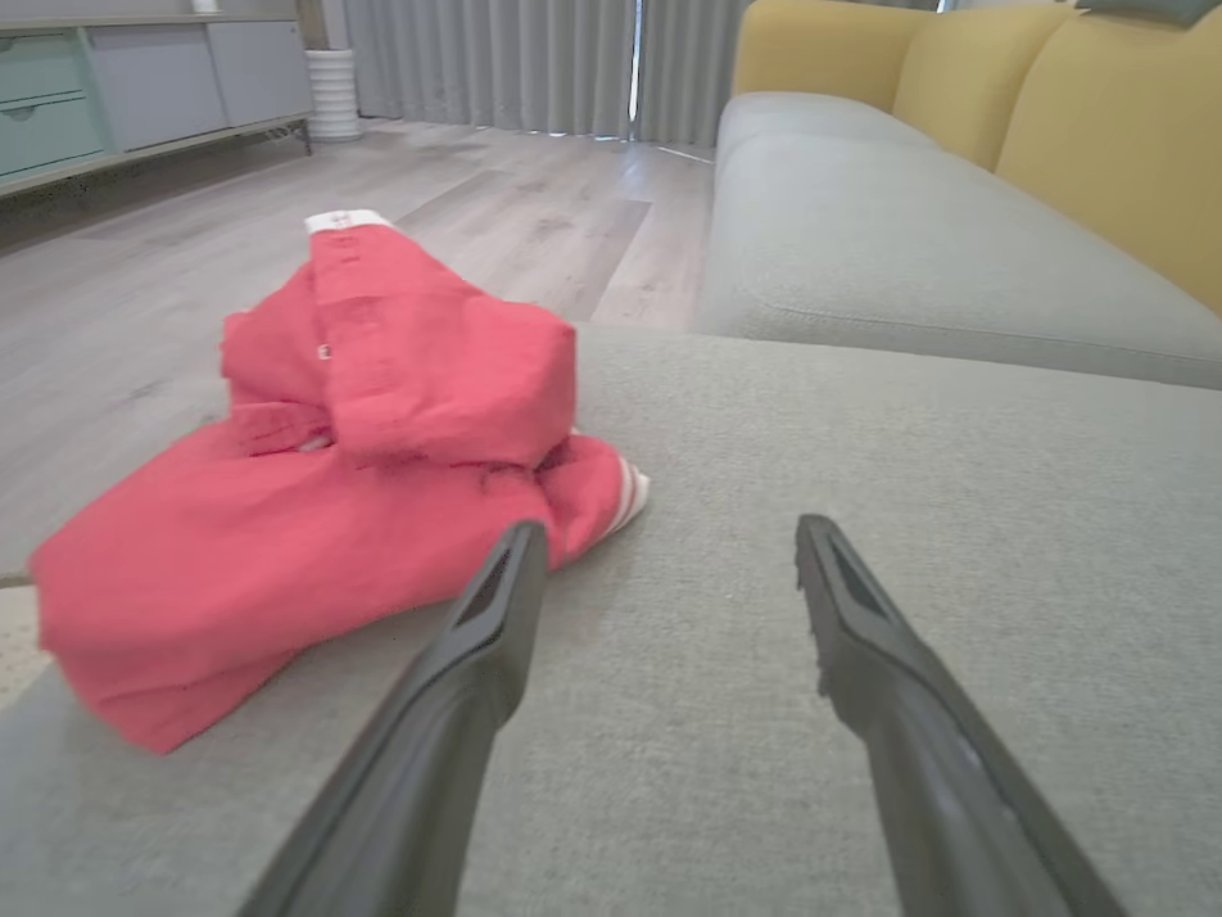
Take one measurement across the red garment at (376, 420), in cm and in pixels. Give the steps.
Physical size ≈ 17.9 cm
Edge pixels: (38, 584), (570, 327)
Size in pixels = sqrt((570 - 38)^2 + (584 - 327)^2) = 591 px
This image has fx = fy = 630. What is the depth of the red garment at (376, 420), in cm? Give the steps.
Distance from the camera = focal length * physical size / size in pixels = 630 * 17.9 / 591 = 19.1 cm
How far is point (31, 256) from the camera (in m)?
1.486
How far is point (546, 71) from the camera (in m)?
3.255
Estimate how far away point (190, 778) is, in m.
0.177
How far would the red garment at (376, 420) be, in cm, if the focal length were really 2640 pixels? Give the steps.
Distance from the camera = focal length * physical size / size in pixels = 2640 * 17.9 / 591 = 80.0 cm
